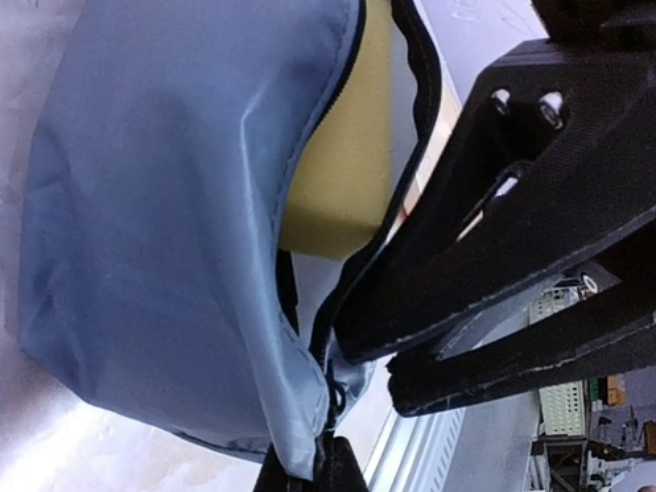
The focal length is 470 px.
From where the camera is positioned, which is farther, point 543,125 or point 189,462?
point 189,462

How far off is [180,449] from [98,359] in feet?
0.238

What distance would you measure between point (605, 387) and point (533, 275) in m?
4.248

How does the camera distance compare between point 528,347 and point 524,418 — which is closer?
point 528,347

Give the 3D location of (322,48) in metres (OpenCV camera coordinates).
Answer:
(-0.001, -0.035, 0.078)

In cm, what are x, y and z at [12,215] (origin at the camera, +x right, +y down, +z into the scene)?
(-9.8, -0.9, 12.2)

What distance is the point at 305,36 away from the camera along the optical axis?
77 mm

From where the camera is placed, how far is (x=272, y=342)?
0.072 m

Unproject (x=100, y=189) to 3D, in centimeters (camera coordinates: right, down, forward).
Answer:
(-4.9, -1.2, 9.2)

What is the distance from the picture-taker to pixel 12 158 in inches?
4.84

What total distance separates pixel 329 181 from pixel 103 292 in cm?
5.8

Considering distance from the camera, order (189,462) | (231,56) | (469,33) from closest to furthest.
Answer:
(231,56) → (189,462) → (469,33)

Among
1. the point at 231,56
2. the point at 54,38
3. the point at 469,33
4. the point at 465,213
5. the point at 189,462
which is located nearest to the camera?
the point at 231,56

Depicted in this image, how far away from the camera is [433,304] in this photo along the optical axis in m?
0.079

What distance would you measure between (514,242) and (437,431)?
1.139ft

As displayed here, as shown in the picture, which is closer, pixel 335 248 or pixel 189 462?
pixel 335 248

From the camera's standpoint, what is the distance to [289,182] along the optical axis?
0.078 m

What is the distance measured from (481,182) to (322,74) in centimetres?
4.3

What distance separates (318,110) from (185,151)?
2.4cm

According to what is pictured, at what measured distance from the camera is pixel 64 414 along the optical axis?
12.6 cm

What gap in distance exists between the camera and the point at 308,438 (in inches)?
2.99

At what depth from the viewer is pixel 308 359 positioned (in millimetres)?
82

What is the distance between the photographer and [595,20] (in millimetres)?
76
